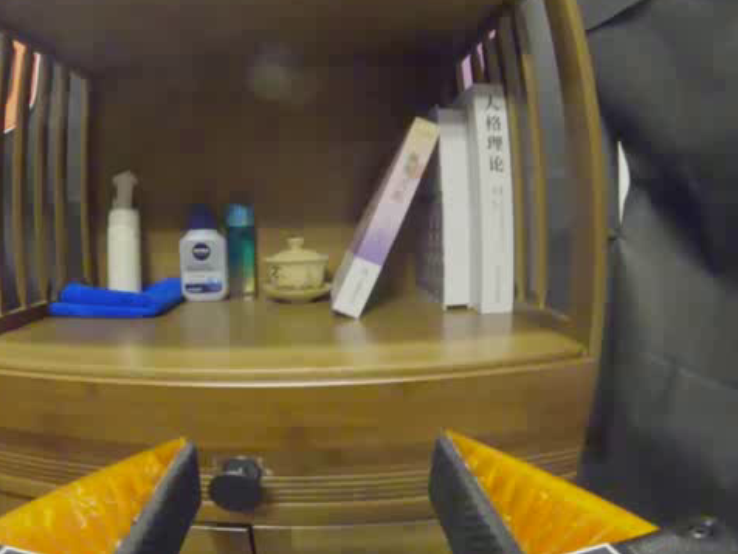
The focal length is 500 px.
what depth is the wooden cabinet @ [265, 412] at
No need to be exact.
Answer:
about 13 inches
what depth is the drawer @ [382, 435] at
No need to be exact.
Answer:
about 13 inches
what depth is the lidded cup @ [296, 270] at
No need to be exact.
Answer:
about 23 inches
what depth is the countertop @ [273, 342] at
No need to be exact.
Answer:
about 17 inches
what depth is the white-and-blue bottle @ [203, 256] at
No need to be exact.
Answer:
about 24 inches
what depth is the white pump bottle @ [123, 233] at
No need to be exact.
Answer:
about 23 inches
